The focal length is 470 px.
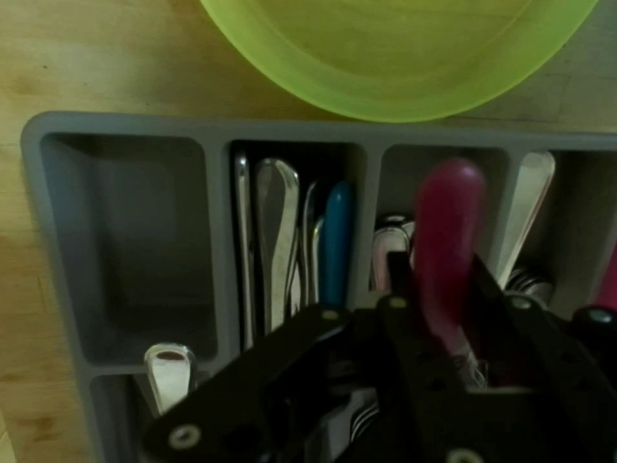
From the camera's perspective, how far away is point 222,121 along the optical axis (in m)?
0.19

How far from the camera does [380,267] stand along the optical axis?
0.813ft

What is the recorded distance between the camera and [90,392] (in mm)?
234

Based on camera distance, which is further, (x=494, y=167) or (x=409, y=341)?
(x=494, y=167)

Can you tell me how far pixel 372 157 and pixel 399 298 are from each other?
0.08 meters

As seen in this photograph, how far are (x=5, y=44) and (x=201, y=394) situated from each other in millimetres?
191

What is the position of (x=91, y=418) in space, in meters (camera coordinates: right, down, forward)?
(-0.107, 0.093, 0.242)

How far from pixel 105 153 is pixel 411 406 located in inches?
7.73

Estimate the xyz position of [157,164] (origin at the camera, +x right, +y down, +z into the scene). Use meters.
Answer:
(-0.072, -0.032, 0.232)

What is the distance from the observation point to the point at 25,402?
29.0cm

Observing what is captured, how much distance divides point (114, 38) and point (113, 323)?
0.14m

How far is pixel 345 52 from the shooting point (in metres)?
0.22

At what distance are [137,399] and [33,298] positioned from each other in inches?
3.25

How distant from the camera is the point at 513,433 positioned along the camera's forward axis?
0.08 meters

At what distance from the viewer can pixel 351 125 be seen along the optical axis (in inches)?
7.41

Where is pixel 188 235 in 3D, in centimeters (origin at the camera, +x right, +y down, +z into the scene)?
(-6.1, 0.2, 24.8)

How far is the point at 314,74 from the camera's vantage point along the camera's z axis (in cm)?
21.3

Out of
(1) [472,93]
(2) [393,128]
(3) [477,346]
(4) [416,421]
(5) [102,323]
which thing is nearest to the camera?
(4) [416,421]

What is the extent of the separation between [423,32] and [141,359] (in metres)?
0.20

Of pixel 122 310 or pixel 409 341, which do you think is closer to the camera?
pixel 409 341

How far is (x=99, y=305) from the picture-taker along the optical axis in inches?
9.43

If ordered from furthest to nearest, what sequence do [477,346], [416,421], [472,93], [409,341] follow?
[472,93] > [477,346] > [409,341] > [416,421]

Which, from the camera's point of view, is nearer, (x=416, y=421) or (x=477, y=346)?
(x=416, y=421)
